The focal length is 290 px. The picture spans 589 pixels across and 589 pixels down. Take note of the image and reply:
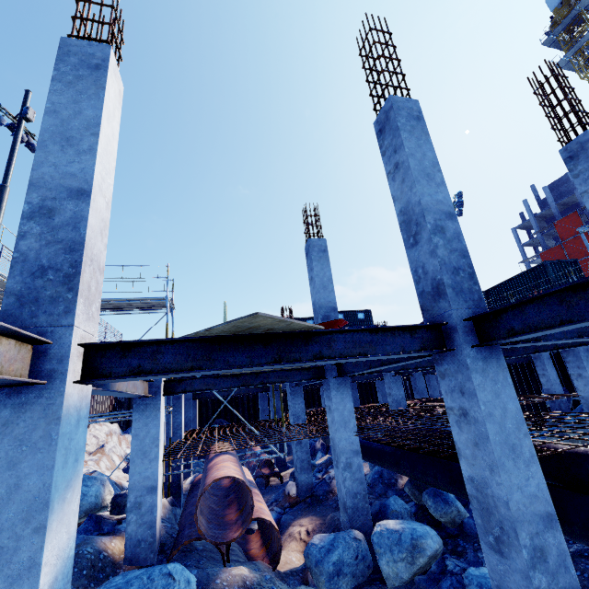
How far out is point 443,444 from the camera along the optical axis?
7.38 metres

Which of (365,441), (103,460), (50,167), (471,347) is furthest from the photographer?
(103,460)

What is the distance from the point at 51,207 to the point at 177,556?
24.3ft

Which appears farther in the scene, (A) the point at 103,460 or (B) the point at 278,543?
(A) the point at 103,460

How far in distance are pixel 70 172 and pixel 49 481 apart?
3.10 metres

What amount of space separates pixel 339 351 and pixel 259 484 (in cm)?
1336

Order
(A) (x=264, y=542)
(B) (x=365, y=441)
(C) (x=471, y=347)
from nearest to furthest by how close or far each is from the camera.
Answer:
(C) (x=471, y=347) → (A) (x=264, y=542) → (B) (x=365, y=441)

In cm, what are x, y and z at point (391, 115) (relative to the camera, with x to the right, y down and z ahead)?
(172, -317, 521)

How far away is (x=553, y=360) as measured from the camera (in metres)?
18.7

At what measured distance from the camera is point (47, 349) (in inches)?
107

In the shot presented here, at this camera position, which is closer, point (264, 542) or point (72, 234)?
point (72, 234)

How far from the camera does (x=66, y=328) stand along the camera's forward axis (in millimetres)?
2803

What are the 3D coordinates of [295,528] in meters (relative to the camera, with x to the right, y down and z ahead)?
(0.05, 7.65, 9.62)

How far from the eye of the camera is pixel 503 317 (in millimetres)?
3561

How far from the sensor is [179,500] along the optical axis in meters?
10.6

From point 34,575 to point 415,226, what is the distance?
18.3 feet

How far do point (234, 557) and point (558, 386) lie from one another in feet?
61.4

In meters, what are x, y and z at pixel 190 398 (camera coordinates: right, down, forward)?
(-5.73, 5.79, 16.31)

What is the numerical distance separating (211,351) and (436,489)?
7787 millimetres

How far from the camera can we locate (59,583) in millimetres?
2465

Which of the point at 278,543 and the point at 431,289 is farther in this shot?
the point at 278,543

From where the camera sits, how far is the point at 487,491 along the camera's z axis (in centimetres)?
352

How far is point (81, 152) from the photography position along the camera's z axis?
3449mm
